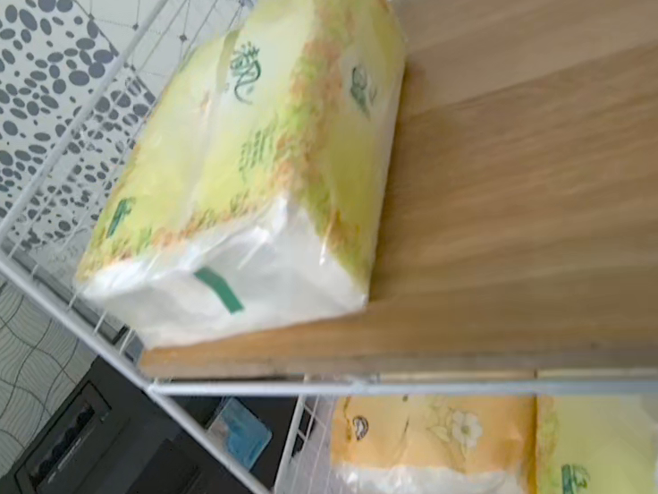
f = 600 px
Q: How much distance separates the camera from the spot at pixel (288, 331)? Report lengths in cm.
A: 18.5 cm
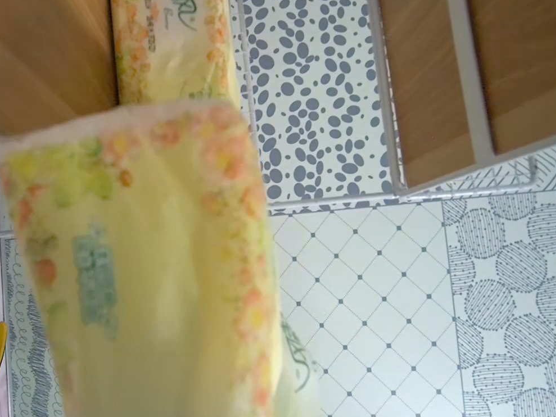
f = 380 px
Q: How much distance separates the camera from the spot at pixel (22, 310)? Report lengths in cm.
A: 49.5 cm
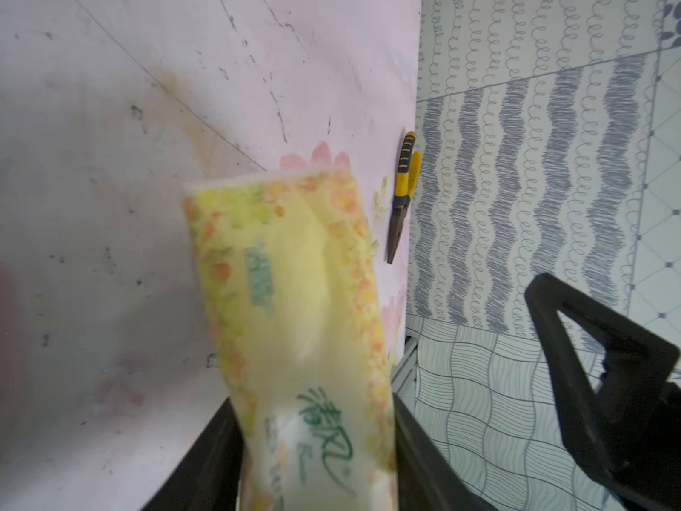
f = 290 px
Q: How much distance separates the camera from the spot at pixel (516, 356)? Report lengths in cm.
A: 47.0 cm
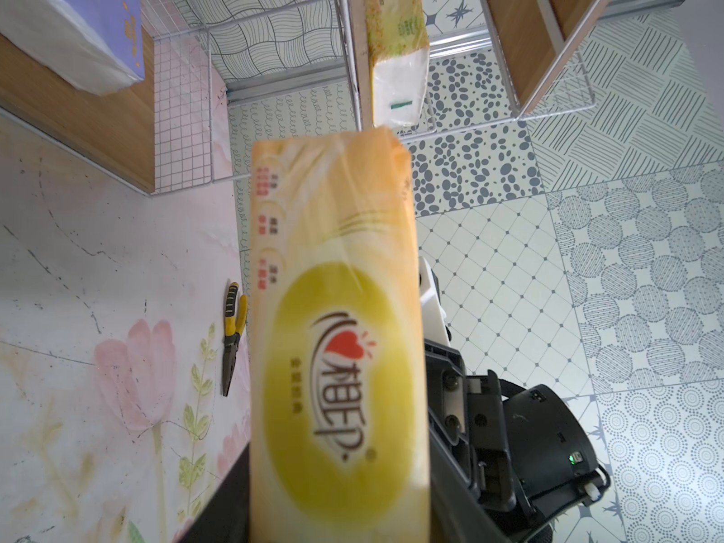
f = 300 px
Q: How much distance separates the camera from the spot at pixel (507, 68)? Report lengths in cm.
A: 32.4 cm
